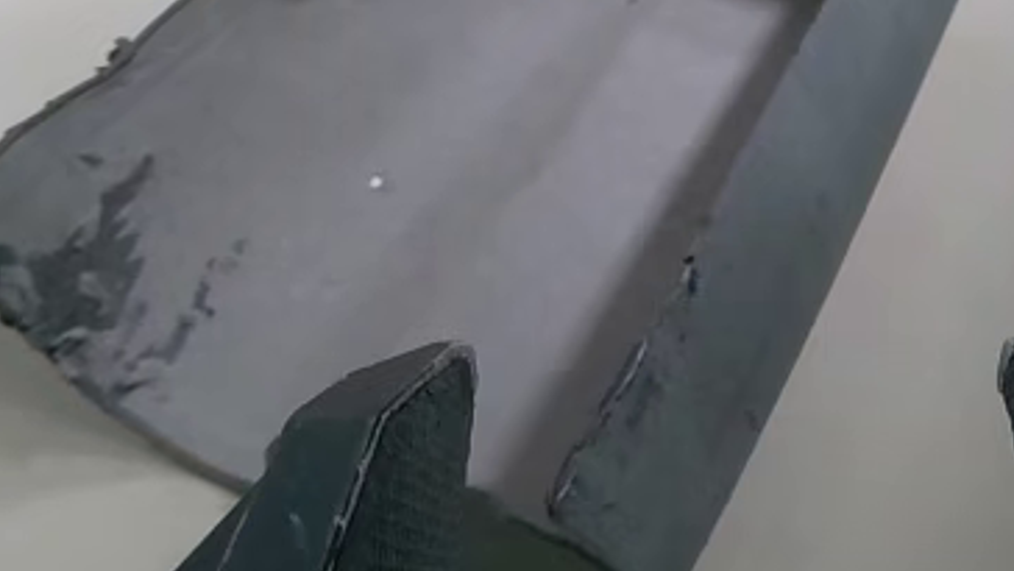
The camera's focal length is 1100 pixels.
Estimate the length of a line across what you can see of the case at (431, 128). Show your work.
True span ≈ 11.0 cm
Edges: (168, 10), (821, 303)
Apparent span = √((821 − 168)² + (303 − 10)²) = 716 px
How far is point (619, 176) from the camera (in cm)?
20.6
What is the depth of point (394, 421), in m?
0.08
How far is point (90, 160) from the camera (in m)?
0.16
